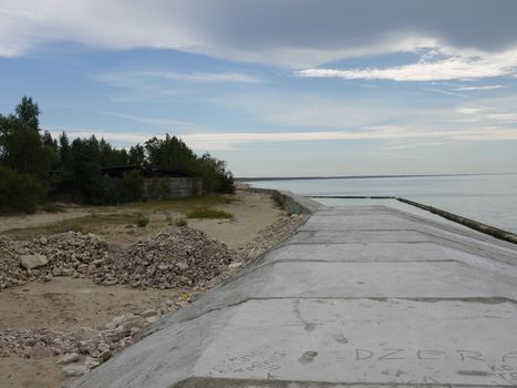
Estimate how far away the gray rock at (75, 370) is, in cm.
572.3
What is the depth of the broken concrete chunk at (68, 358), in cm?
605.9
